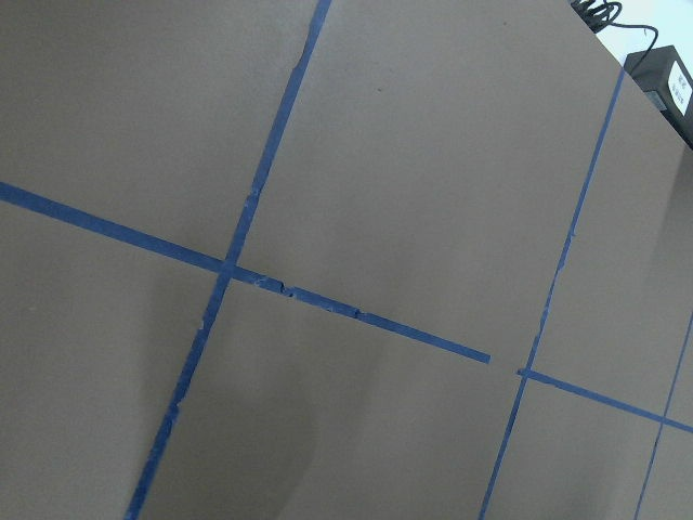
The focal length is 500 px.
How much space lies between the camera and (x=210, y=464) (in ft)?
1.263

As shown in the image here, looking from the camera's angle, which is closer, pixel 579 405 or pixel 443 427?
pixel 443 427

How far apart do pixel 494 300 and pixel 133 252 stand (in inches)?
14.74

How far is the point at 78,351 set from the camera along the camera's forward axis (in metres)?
0.324

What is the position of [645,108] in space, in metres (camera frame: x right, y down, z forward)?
(0.407, -0.210, 0.683)

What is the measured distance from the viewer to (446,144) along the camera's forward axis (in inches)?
19.05

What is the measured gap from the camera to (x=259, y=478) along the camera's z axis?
41.0 cm

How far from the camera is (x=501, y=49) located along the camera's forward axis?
1.675ft

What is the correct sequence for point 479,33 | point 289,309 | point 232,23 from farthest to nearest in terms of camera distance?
point 479,33 → point 289,309 → point 232,23

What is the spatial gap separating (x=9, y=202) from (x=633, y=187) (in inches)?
28.10

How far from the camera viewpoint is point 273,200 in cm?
38.8

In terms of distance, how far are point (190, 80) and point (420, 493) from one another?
1.453ft

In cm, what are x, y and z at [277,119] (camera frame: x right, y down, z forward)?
(-5.3, -10.9, 38.3)

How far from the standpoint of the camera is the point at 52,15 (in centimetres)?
29.4

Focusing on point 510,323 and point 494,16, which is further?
point 510,323

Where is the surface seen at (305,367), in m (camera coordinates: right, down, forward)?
(-0.035, 0.088, 0.423)

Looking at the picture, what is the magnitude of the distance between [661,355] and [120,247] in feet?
2.653

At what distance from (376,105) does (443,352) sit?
25.2 cm

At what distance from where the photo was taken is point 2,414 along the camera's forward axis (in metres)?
0.304

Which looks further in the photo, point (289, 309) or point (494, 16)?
point (494, 16)

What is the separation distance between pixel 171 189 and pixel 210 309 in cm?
9.1

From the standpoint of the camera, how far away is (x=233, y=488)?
1.306 feet

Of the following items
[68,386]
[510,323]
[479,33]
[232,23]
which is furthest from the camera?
[510,323]
